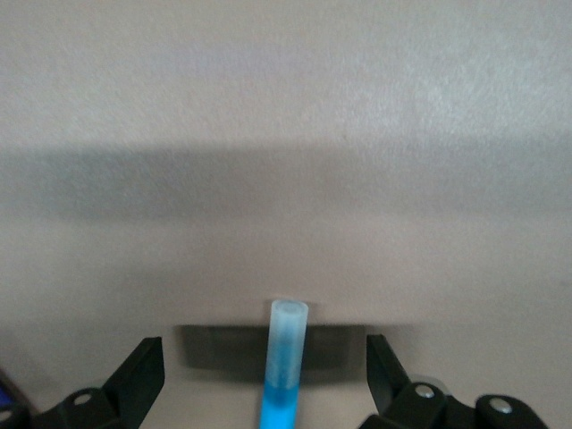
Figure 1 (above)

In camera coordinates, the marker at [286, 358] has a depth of 14.1 centimeters.
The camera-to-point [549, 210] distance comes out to 13.7 centimeters.
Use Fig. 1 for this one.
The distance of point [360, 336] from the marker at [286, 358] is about 3.5 centimeters.
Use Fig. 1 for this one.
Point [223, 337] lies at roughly 15.5 centimeters from the camera.
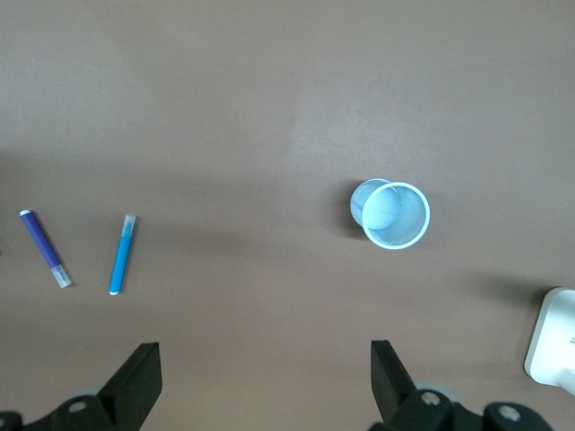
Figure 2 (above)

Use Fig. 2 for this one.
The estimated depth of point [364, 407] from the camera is 61.6 centimeters.
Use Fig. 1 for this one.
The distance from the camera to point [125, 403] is 11.4 centimeters.
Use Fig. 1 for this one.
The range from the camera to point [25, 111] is 13.8 centimeters.
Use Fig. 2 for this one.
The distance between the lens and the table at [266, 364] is 60.2 centimeters.
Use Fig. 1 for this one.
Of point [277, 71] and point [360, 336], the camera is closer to point [277, 71].
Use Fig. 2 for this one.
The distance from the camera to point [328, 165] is 54.9 centimeters.
